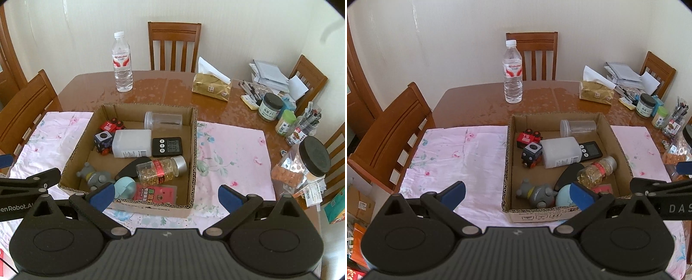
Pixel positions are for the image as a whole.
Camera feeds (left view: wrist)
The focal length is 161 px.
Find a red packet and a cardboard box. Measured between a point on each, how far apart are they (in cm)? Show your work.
Red packet: at (156, 192), depth ≈ 30.3 cm
Cardboard box: at (194, 151), depth ≈ 30.1 cm
Difference across the image ≈ 10.9 cm
Depth difference = 30.3 − 30.1 = 0.2 cm
Total distance = √(difference across the image² + depth difference²) = √(10.9² + 0.2²) = 10.9 cm
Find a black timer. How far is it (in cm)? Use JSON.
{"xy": [167, 146], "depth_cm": 37.1}
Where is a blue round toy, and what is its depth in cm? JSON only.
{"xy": [125, 186], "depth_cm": 28.8}
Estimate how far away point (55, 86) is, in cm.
144.8
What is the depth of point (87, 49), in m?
1.113
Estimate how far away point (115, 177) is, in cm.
32.0
